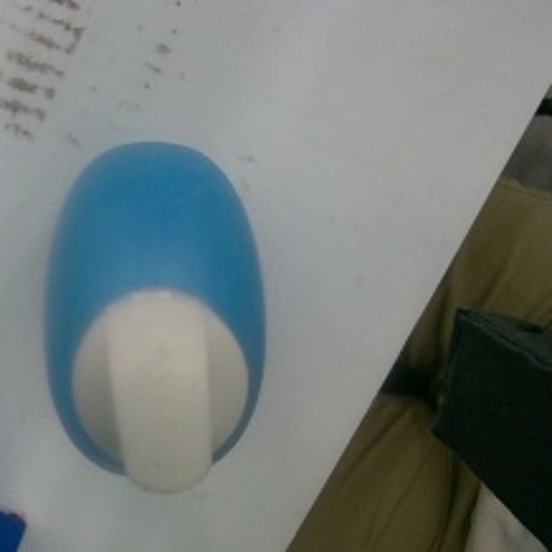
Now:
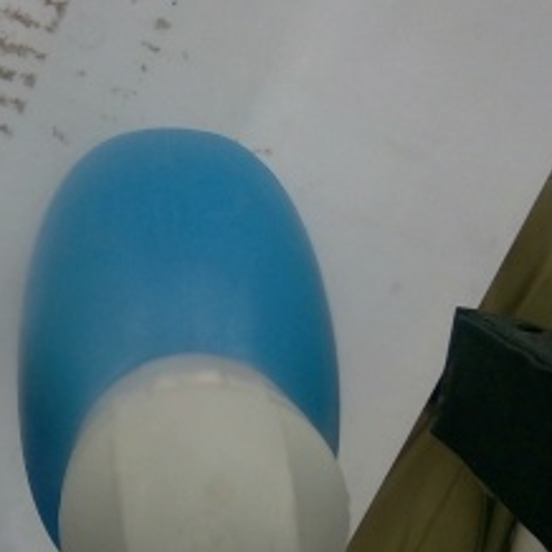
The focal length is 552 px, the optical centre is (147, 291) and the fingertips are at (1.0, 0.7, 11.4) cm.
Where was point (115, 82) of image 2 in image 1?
[122, 97]
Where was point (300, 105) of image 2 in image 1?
[278, 120]
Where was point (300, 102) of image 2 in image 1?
[279, 117]
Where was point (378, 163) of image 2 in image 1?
[345, 170]
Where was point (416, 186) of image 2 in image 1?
[377, 191]
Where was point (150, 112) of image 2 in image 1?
[151, 123]
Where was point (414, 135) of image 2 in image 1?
[376, 147]
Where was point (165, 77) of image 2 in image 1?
[165, 94]
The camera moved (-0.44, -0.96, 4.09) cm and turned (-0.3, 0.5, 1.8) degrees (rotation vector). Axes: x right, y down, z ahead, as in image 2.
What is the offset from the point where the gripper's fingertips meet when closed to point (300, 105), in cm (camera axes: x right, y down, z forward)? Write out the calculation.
Match in image 1: (278, 120)
Lens distortion: small
With the camera's turn undone = (278, 120) rotated by (0.3, -0.5, -1.8) degrees = (268, 113)
Parallax in x = 268 - 300 = -32 px
Pixels from centre = 268 - 147 = 121 px
Depth = (focal length · move right - pixels from centre · move ahead) / parallax = (552 · (-0.44) - 121 · 4.09) / (-32) = (-242.88 - 494.89) / (-32) = -737.77 / (-32) = 23.1 cm
Right of the camera = (x - centre x) · depth / focal length = (300 - 147) · 23.1 / 552 = 6.4 cm
Down from the camera = (y - centre y) · depth / focal length = (105 - 291) · 23.1 / 552 = -7.8 cm
From the fingertips = (right, down, depth) - fingertips = (6.4, -7.8, 23.1) - (1.0, 0.7, 11.4) = (5.4, -8.5, 11.7) cm
If I closed now, would that point be between the fingertips? no
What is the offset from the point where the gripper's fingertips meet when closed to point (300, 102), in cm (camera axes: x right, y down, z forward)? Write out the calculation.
Match in image 1: (279, 117)
Lens distortion: small
With the camera's turn undone = (279, 117) rotated by (0.3, -0.5, -1.8) degrees = (269, 110)
Parallax in x = 269 - 300 = -31 px
Pixels from centre = 269 - 147 = 122 px
Depth = (focal length · move right - pixels from centre · move ahead) / parallax = (552 · (-0.44) - 122 · 4.09) / (-31) = (-242.88 - 498.98) / (-31) = -741.86 / (-31) = 23.9 cm
Right of the camera = (x - centre x) · depth / focal length = (300 - 147) · 23.9 / 552 = 6.6 cm
Down from the camera = (y - centre y) · depth / focal length = (102 - 291) · 23.9 / 552 = -8.2 cm
From the fingertips = (right, down, depth) - fingertips = (6.6, -8.2, 23.9) - (1.0, 0.7, 11.4) = (5.6, -8.9, 12.5) cm
If I closed now, would that point be between the fingertips? no
